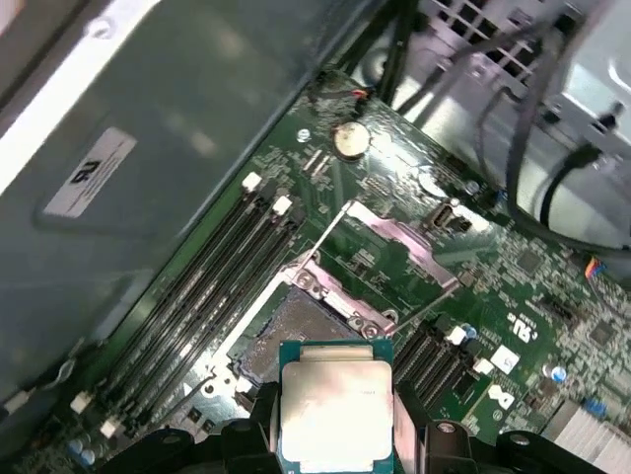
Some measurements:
depth to the surface at x=384, y=276 (cm) = 22
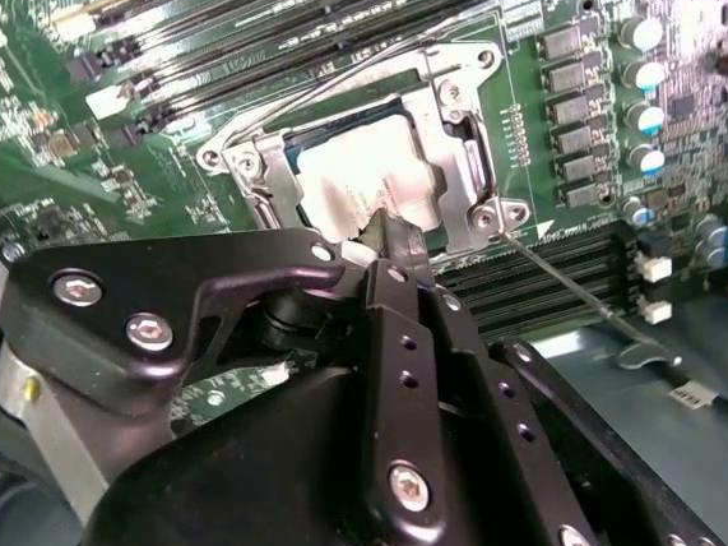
depth to the surface at x=592, y=110 (cm) = 16
